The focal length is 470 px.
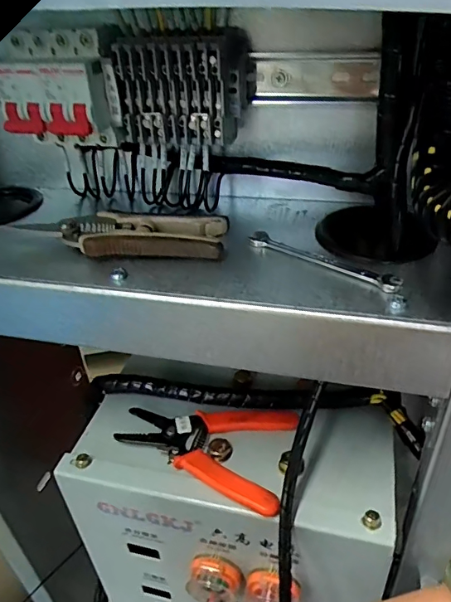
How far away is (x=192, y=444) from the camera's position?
0.40m

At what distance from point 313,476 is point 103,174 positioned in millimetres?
309

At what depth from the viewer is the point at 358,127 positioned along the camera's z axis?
0.35 meters

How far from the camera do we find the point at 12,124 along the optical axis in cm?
35.0

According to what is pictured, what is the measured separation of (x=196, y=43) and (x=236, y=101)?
0.05 metres

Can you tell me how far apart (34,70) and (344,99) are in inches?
8.67

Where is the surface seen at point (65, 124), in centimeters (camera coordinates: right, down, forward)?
(-11.4, -12.5, 33.7)

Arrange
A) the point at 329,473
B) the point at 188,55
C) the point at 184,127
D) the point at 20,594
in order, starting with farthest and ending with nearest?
the point at 20,594
the point at 329,473
the point at 184,127
the point at 188,55

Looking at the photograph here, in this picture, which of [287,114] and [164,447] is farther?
[164,447]

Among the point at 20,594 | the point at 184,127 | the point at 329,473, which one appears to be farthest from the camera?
the point at 20,594

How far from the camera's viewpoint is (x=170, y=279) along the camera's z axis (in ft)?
1.01

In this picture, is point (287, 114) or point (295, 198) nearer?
point (287, 114)

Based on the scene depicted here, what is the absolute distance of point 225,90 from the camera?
1.054 ft

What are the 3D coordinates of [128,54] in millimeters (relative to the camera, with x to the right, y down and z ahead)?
(-65, -165, 317)

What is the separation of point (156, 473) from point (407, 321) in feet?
0.78

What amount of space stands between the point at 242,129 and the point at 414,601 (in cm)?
32.2

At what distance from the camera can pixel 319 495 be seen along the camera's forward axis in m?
0.36

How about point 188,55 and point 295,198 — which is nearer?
point 188,55

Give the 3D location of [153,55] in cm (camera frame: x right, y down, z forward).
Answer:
(-4.7, -16.2, 31.1)

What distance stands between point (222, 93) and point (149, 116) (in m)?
0.06

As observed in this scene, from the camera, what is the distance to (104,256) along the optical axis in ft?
1.08

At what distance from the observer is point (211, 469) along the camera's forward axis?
37.2 cm

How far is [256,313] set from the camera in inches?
11.25
